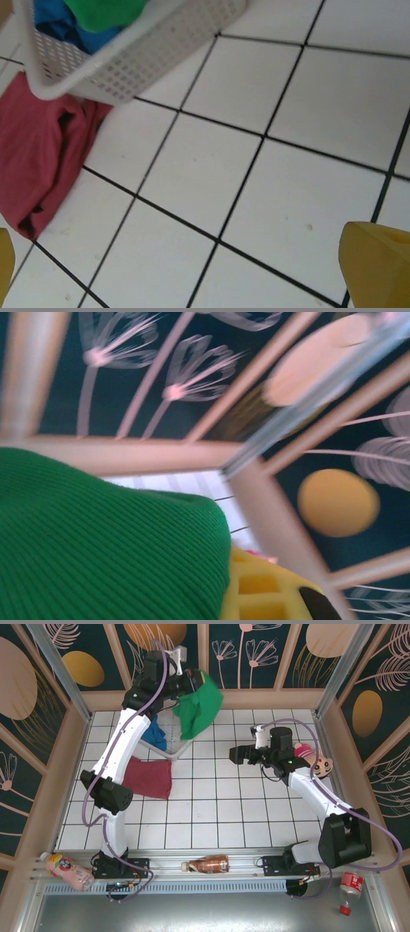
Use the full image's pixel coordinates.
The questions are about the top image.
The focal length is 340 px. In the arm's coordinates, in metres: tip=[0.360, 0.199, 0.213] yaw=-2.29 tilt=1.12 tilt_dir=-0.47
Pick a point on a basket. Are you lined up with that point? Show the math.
Basket: pixel (150, 51)
Where the gripper would land if lowered vertically: (304, 304)
Error right in the image ~ -0.086 m
Error up in the image ~ 0.223 m
Image right, in the arm's axes = (cos(yaw), sin(yaw)) = (cos(-2.29), sin(-2.29)) = (-0.659, -0.752)
Image up, in the arm's axes = (-sin(yaw), cos(yaw)) = (0.752, -0.659)
Move = error right * image right + error up * image up = -0.086 * (-0.659, -0.752) + 0.223 * (0.752, -0.659) = (0.224, -0.082) m
Target = tip + move = (0.360, 0.199) + (0.224, -0.082) = (0.584, 0.117) m
Length of the move = sqrt(0.224**2 + (-0.082)**2) = 0.239 m
Lined up (within 0.02 m)? 0.239 >= 0.02, so no
